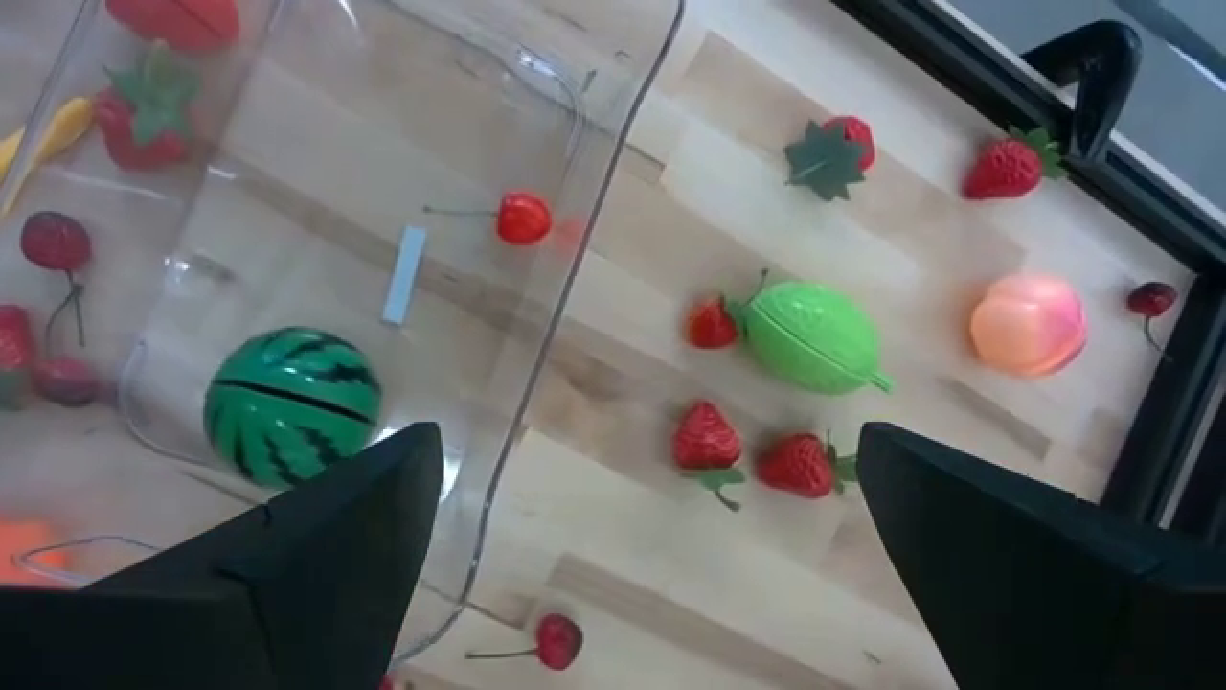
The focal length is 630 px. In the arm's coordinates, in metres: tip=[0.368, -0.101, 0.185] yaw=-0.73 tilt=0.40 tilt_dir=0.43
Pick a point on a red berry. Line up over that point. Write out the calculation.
Red berry: at (58, 248)
Where the gripper would land: (565, 385)
Error right in the image ≈ -0.207 m
Error up in the image ≈ 0.059 m
Image right, in the arm's axes = (cos(yaw), sin(yaw)) = (cos(-0.73), sin(-0.73)) = (0.745, -0.667)
Image up, in the arm's axes = (-sin(yaw), cos(yaw)) = (0.667, 0.745)
Move = error right × image right + error up × image up = -0.207 × (0.745, -0.667) + 0.059 × (0.667, 0.745) = (-0.115, 0.182) m
New position = tip + move = (0.368, -0.101) + (-0.115, 0.182) = (0.253, 0.081) m
Length of the move = √((-0.115)² + 0.182²) = 0.215 m
Already lined up (within 0.02 m)? 0.215 ≥ 0.02, so no
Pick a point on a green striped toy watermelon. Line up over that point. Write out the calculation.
Green striped toy watermelon: at (292, 399)
Where the gripper would land: (565, 385)
Error right in the image ≈ -0.108 m
Error up in the image ≈ -0.001 m
Image right, in the arm's axes = (cos(yaw), sin(yaw)) = (cos(-0.73), sin(-0.73)) = (0.745, -0.667)
Image up, in the arm's axes = (-sin(yaw), cos(yaw)) = (0.667, 0.745)
Move = error right × image right + error up × image up = -0.108 × (0.745, -0.667) + (-0.001) × (0.667, 0.745) = (-0.081, 0.071) m
New position = tip + move = (0.368, -0.101) + (-0.081, 0.071) = (0.287, -0.030) m
Length of the move = √((-0.081)² + 0.071²) = 0.108 m
Already lined up (within 0.02 m)? 0.108 ≥ 0.02, so no
